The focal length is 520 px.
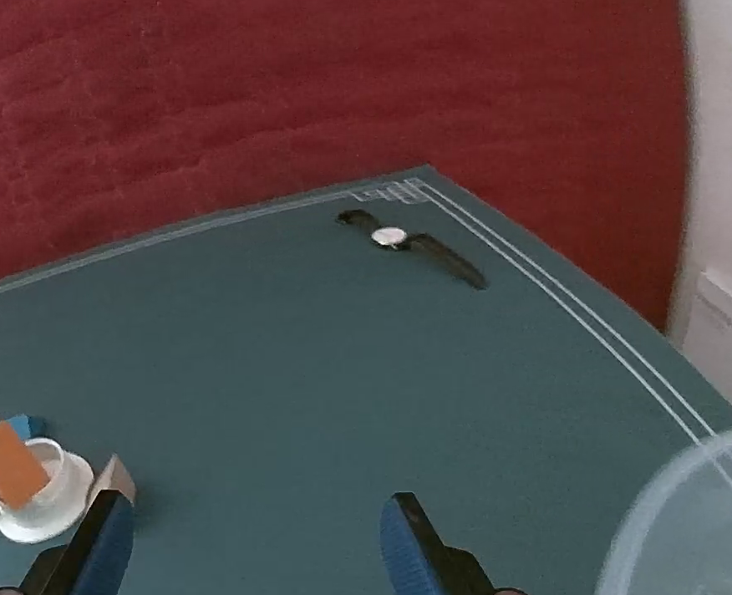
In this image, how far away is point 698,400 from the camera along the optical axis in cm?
26.1

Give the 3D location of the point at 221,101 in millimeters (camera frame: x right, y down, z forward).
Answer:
(-145, -216, 519)

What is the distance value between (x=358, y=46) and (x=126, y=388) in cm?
43.6

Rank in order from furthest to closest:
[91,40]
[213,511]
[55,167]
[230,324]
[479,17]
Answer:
[479,17]
[55,167]
[91,40]
[230,324]
[213,511]

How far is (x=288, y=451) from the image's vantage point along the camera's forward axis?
0.847 ft

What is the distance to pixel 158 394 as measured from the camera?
30.6cm

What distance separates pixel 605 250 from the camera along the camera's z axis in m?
0.76

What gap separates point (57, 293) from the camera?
45.0 centimetres

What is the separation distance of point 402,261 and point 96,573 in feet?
1.19

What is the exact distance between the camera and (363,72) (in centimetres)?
54.9

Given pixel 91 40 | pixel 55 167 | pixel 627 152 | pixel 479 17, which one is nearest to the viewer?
pixel 91 40

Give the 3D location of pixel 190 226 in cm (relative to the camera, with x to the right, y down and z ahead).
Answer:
(-18.8, -8.1, 54.2)

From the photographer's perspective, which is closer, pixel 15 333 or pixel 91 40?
pixel 15 333

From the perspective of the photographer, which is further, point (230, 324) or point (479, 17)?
point (479, 17)

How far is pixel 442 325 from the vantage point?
1.127 ft

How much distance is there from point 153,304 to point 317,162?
266 mm

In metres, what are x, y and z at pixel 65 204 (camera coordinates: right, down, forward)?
(-0.328, -0.115, 0.504)

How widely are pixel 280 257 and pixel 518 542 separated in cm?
31.9

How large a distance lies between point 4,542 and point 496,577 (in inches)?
9.80

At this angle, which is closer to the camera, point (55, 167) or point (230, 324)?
point (230, 324)

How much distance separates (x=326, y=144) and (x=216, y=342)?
1.018 feet

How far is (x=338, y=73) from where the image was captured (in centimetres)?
54.2

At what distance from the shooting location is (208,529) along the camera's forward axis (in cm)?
21.6
